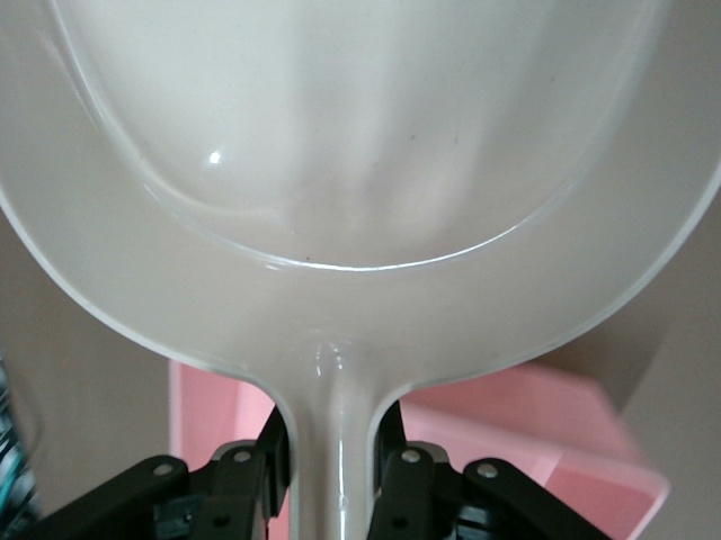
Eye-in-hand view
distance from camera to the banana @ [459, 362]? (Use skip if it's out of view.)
skip

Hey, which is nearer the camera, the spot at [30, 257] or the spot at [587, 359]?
the spot at [587, 359]

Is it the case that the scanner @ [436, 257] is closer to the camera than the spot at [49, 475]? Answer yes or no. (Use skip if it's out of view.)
skip

